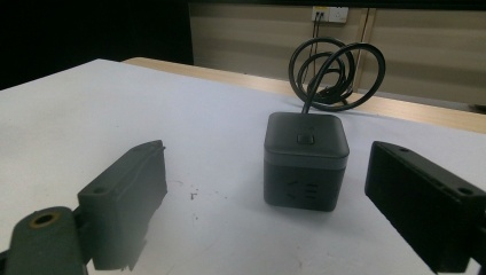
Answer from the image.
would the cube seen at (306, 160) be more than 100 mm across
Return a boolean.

False

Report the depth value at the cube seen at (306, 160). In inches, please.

Roughly 6.8 in

